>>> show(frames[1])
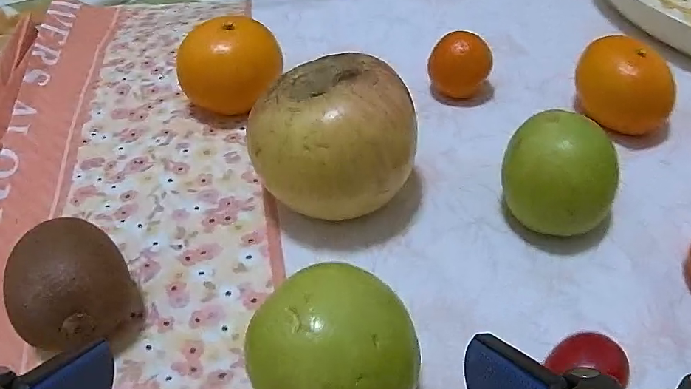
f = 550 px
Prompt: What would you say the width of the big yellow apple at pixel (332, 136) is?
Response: 6.9 cm.

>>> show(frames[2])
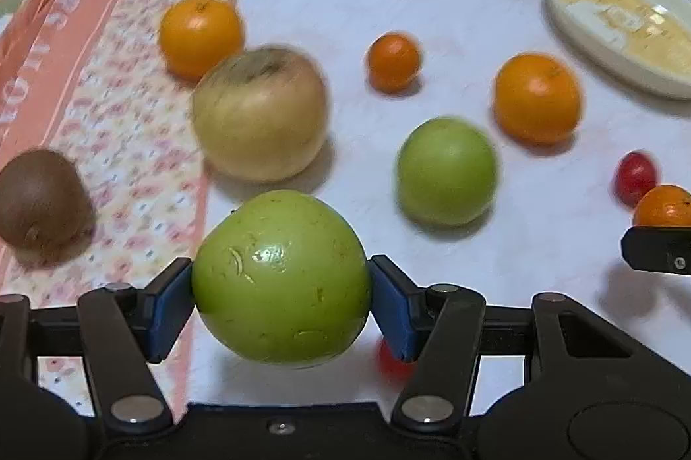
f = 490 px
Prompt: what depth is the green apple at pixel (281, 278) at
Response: 12.5 cm.

